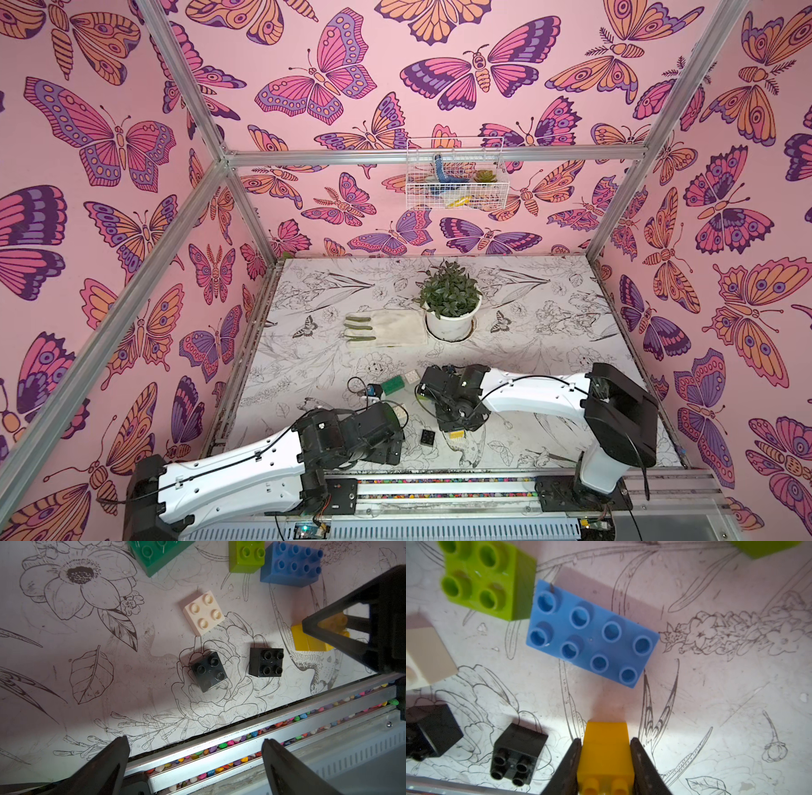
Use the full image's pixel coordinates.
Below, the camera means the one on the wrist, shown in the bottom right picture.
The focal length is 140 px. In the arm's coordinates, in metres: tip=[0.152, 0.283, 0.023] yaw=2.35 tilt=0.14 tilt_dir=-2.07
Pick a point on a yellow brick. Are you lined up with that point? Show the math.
Yellow brick: pixel (605, 752)
Where the gripper would land: (606, 746)
Error right in the picture: about 0.000 m
Error up in the picture: about 0.004 m
Picture right, in the arm's axes = (cos(yaw), sin(yaw)) = (cos(2.35), sin(2.35)) = (-0.703, 0.711)
Picture up, in the arm's axes = (-sin(yaw), cos(yaw)) = (-0.711, -0.703)
Move = error right * picture right + error up * picture up = 0.000 * (-0.703, 0.711) + 0.004 * (-0.711, -0.703) = (-0.003, -0.003) m
New position = tip + move = (0.152, 0.283) + (-0.003, -0.003) = (0.149, 0.280) m
Length of the move = sqrt((-0.003)^2 + (-0.003)^2) = 0.004 m
Lined up (within 0.02 m)? 0.004 < 0.02, so yes
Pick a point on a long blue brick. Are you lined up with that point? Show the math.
Long blue brick: pixel (593, 636)
Where the gripper would land: (606, 746)
Error right in the picture: about -0.007 m
Error up in the picture: about 0.069 m
Picture right, in the arm's axes = (cos(yaw), sin(yaw)) = (cos(2.35), sin(2.35)) = (-0.703, 0.711)
Picture up, in the arm's axes = (-sin(yaw), cos(yaw)) = (-0.711, -0.703)
Move = error right * picture right + error up * picture up = -0.007 * (-0.703, 0.711) + 0.069 * (-0.711, -0.703) = (-0.044, -0.053) m
New position = tip + move = (0.152, 0.283) + (-0.044, -0.053) = (0.108, 0.230) m
Length of the move = sqrt((-0.044)^2 + (-0.053)^2) = 0.069 m
Lined up (within 0.02 m)? 0.069 >= 0.02, so no
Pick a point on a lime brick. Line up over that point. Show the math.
Lime brick: pixel (487, 578)
Where the gripper would land: (606, 746)
Error right in the picture: about -0.054 m
Error up in the picture: about 0.092 m
Picture right, in the arm's axes = (cos(yaw), sin(yaw)) = (cos(2.35), sin(2.35)) = (-0.703, 0.711)
Picture up, in the arm's axes = (-sin(yaw), cos(yaw)) = (-0.711, -0.703)
Move = error right * picture right + error up * picture up = -0.054 * (-0.703, 0.711) + 0.092 * (-0.711, -0.703) = (-0.027, -0.103) m
New position = tip + move = (0.152, 0.283) + (-0.027, -0.103) = (0.125, 0.180) m
Length of the move = sqrt((-0.027)^2 + (-0.103)^2) = 0.106 m
Already lined up (within 0.02 m)? 0.106 >= 0.02, so no
